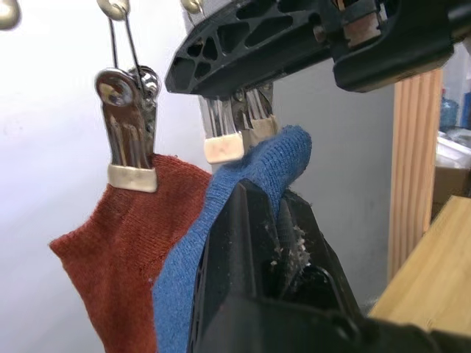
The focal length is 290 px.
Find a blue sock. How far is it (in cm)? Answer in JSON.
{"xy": [274, 165], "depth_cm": 9.4}
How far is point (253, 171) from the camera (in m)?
0.095
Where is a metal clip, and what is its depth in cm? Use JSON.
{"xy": [239, 121], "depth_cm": 12.1}
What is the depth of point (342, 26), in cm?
7.3
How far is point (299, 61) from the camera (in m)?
0.087
